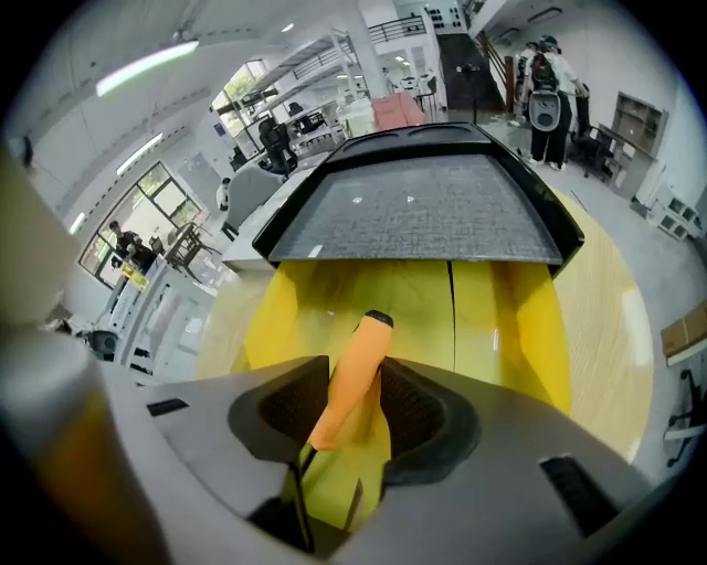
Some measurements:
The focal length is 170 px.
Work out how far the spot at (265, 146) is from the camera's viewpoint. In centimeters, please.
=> 182.6
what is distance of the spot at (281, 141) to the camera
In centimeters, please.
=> 190.6
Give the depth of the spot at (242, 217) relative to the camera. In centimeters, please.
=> 100.4
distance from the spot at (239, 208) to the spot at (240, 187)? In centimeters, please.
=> 14.6
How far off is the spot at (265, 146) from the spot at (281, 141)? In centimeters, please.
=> 23.5
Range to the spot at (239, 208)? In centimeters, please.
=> 97.0
